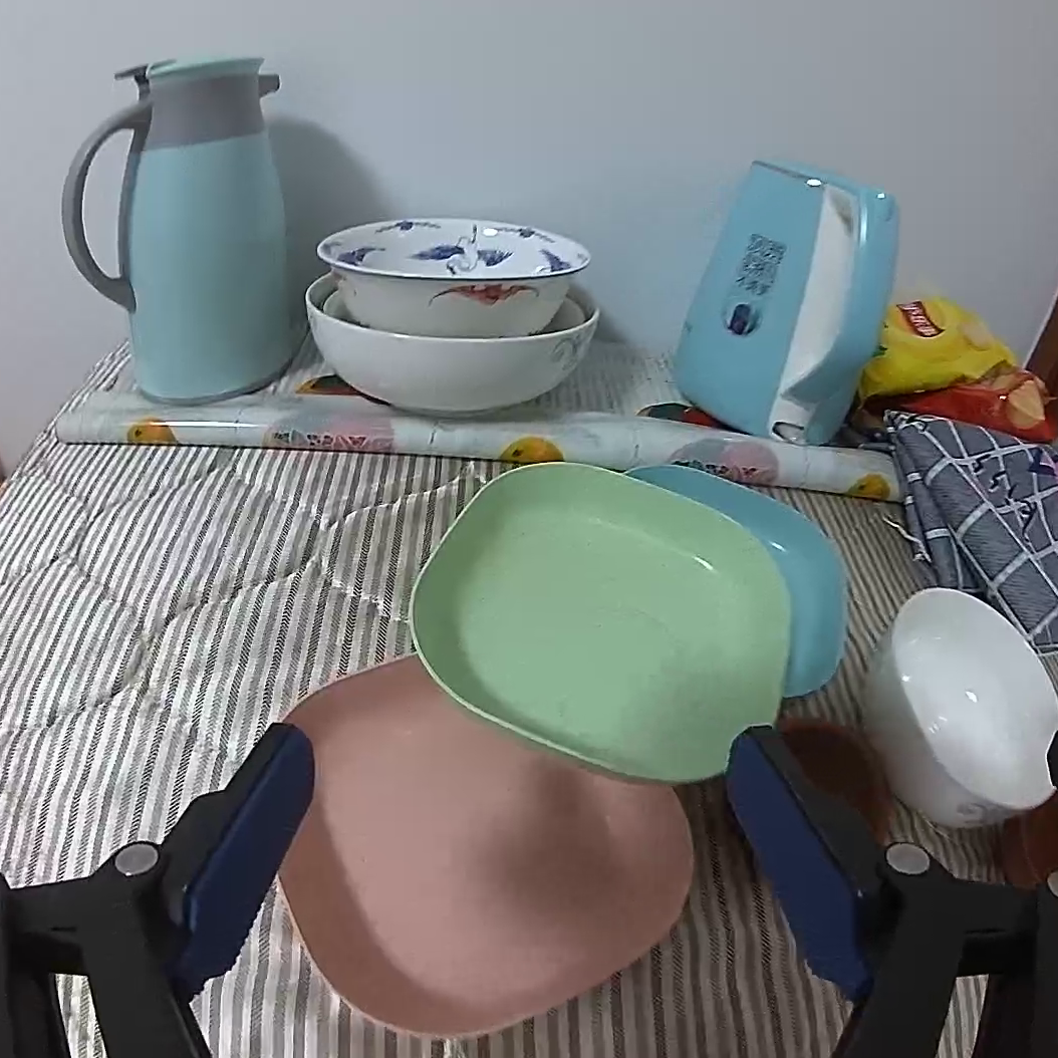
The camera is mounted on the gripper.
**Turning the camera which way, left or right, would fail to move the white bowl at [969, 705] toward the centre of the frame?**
Left

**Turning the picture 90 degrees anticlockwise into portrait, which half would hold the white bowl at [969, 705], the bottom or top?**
Top

